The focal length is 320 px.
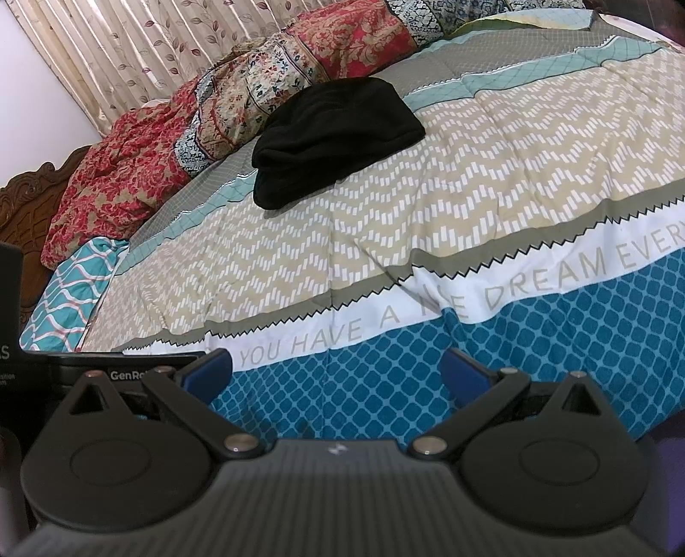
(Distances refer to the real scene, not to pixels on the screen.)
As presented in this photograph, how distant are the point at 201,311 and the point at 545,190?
0.399 m

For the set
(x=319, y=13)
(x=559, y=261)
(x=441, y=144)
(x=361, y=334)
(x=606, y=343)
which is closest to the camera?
(x=606, y=343)

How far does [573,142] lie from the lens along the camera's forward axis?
0.753 feet

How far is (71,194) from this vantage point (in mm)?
914

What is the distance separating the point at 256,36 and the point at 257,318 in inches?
51.37

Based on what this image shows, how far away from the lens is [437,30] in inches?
21.92

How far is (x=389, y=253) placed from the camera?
271 mm

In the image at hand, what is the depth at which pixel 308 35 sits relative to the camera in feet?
1.961

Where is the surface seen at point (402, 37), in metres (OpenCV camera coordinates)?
(0.149, -0.544, 0.568)

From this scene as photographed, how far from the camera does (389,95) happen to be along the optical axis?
1.252 ft

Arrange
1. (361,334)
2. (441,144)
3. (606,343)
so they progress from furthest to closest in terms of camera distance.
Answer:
(441,144) > (361,334) > (606,343)

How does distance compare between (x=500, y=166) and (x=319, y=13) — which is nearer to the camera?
(x=500, y=166)

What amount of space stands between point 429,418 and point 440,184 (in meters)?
0.214

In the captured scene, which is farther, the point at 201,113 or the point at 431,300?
the point at 201,113

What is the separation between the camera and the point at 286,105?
0.454m

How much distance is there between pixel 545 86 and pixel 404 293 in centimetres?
36.0

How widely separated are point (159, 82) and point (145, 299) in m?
1.289

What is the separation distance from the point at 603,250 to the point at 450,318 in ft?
0.403

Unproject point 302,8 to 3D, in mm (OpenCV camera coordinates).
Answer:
(-144, -1127, 985)

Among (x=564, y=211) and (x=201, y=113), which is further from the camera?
(x=201, y=113)

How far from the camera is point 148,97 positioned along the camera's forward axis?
3.846ft

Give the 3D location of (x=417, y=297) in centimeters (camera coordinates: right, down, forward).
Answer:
(5.8, 1.5, 22.6)

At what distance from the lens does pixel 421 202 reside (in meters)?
0.283
